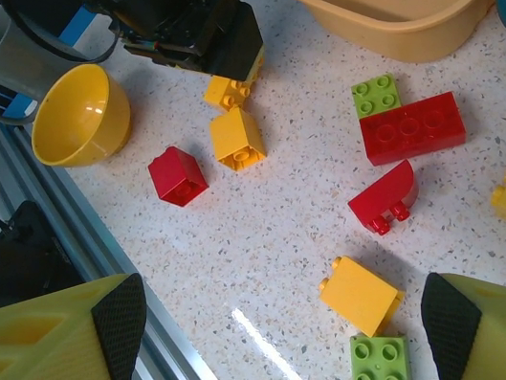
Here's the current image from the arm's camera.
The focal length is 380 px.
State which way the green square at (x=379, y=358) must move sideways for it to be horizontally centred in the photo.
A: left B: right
A
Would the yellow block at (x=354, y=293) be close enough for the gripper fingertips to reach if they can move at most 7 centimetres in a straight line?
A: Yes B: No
B
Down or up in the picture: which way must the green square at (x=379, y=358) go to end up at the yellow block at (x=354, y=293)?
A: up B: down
A
